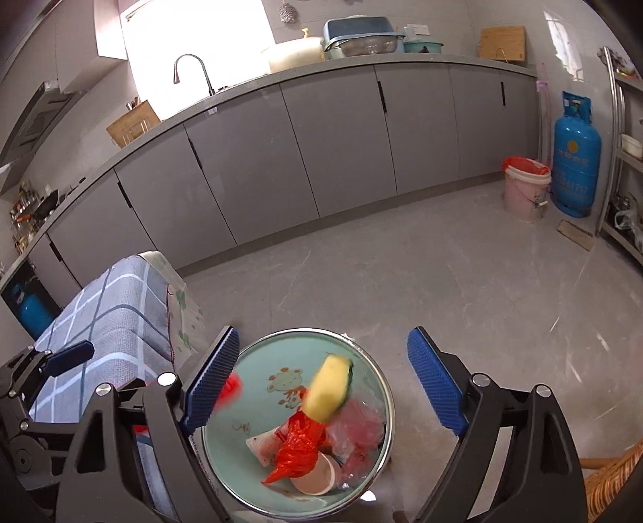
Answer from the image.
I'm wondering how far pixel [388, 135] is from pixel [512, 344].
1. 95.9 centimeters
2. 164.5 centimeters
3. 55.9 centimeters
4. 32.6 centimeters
1
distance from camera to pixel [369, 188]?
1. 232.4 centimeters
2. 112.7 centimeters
2
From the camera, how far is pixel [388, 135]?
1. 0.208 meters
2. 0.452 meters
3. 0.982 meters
3
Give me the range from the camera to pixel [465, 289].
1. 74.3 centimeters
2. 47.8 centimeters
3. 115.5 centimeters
1
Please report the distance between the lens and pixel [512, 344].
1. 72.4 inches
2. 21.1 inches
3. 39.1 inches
2
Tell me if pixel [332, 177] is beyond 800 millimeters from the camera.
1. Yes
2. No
1
